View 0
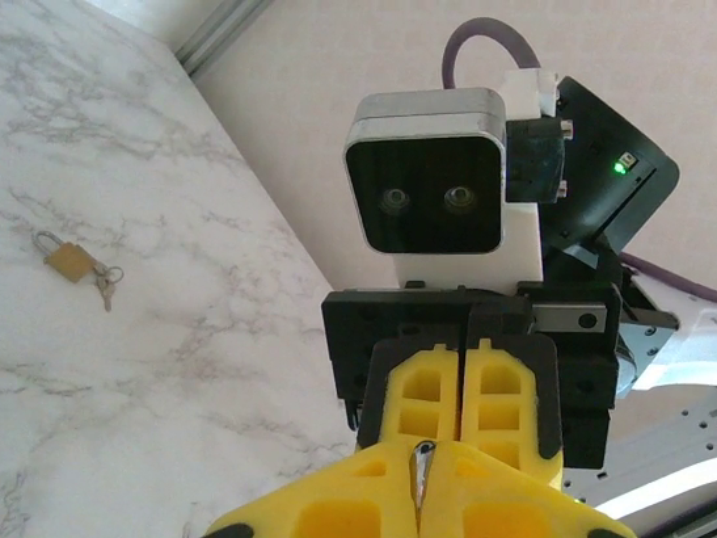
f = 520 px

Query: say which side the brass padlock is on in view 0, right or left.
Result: Left.
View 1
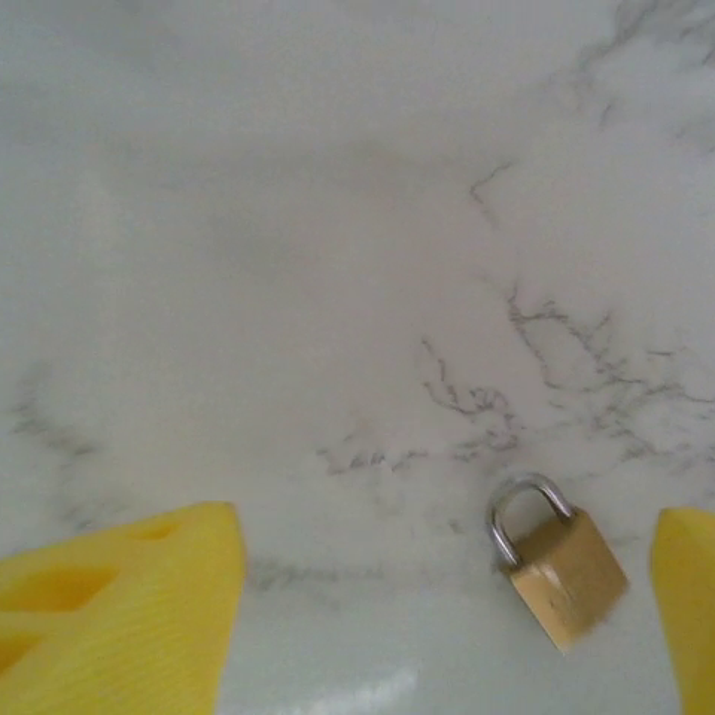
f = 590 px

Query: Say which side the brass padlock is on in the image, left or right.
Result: Right.
